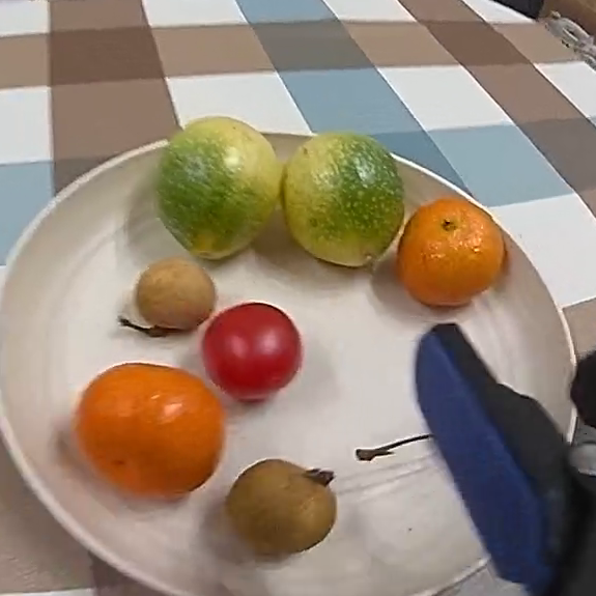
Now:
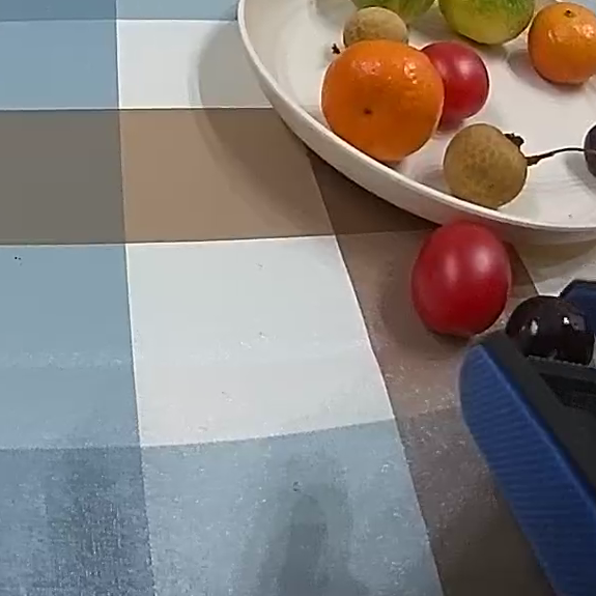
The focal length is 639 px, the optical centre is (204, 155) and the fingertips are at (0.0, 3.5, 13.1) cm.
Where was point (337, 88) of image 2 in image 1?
[91, 421]
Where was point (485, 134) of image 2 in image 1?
[274, 481]
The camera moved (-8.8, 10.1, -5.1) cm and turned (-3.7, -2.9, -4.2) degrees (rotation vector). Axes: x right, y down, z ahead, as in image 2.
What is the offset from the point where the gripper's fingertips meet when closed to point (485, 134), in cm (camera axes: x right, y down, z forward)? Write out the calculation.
Same point in image 1: (274, 481)
Lens distortion: too large to triangulate
Estimated depth ≈ 23.8 cm
Right of the camera ≈ 11.2 cm
Down from the camera ≈ -0.9 cm
Offset = (right, down, depth) - fingertips = (11.2, -0.9, 23.8) - (0.0, 3.5, 13.1) = (11.2, -4.4, 10.7) cm
Between the fingers? no
